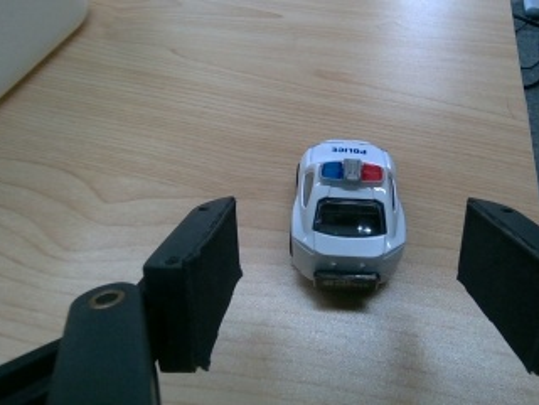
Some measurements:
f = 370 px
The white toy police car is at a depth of twelve centimetres.
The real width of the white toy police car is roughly four centimetres.
